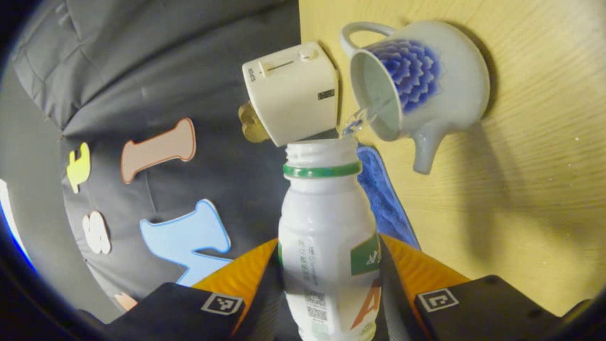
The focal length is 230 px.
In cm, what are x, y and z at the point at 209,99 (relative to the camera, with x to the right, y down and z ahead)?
(-29.7, -23.9, 61.6)

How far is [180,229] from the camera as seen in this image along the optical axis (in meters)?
0.526

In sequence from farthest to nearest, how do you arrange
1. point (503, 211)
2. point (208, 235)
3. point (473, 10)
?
point (208, 235) → point (503, 211) → point (473, 10)

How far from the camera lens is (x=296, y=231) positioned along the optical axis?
108mm

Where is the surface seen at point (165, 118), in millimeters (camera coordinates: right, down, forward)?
(-461, -176, 620)

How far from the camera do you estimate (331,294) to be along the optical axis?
10.1 cm

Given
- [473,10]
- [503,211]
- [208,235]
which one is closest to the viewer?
[473,10]

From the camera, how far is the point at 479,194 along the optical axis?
16.6cm

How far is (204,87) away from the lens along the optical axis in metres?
0.617

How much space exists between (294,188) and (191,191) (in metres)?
0.534

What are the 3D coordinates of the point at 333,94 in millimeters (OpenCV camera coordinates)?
(53, -151, 371)

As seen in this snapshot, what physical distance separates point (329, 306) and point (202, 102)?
0.688 meters

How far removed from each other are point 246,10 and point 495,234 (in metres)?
0.761

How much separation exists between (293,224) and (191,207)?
52.6cm

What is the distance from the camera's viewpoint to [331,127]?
1.639 ft

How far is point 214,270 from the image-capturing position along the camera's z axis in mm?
499

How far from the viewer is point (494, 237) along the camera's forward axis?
15.5 cm

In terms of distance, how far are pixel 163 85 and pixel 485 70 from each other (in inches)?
32.61

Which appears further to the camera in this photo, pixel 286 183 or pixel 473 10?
pixel 286 183

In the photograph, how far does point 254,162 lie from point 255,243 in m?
0.232

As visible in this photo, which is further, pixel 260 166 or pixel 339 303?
pixel 260 166

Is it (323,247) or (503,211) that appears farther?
(503,211)

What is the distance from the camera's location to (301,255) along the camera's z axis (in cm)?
10.6
